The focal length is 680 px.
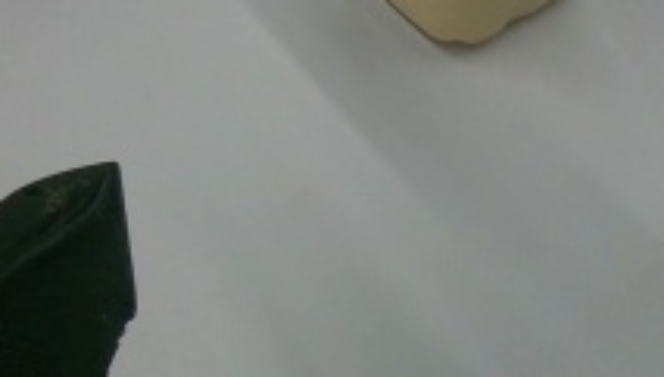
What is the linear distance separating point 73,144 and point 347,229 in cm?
11.0

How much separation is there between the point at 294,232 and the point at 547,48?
4.98 inches

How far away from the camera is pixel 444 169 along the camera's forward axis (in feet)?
0.80

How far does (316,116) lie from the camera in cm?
26.0

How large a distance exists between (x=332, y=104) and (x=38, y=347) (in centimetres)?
20.0

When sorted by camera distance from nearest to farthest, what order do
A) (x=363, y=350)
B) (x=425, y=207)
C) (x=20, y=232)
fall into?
(x=20, y=232) → (x=363, y=350) → (x=425, y=207)

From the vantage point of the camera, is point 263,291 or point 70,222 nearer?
point 70,222

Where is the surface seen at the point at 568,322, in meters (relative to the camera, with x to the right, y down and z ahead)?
(0.076, 0.043, 0.213)

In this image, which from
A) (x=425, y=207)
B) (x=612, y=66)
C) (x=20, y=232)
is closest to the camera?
(x=20, y=232)

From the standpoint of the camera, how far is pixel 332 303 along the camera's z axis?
0.735ft

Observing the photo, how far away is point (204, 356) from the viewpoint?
0.22 metres

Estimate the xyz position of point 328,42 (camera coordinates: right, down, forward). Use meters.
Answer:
(-0.001, -0.061, 0.278)

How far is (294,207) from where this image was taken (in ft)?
0.79

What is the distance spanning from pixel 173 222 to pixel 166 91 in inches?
2.29

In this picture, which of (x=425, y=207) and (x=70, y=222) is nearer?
(x=70, y=222)

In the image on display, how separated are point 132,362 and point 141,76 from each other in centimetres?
11.5

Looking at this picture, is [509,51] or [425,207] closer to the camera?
[425,207]

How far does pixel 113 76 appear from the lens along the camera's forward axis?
27.9 cm

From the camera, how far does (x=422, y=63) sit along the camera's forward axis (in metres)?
0.27

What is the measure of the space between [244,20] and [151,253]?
108 mm

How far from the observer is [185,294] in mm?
230

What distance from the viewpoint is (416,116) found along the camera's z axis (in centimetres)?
25.6

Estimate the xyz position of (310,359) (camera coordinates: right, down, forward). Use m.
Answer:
(-0.006, 0.053, 0.216)
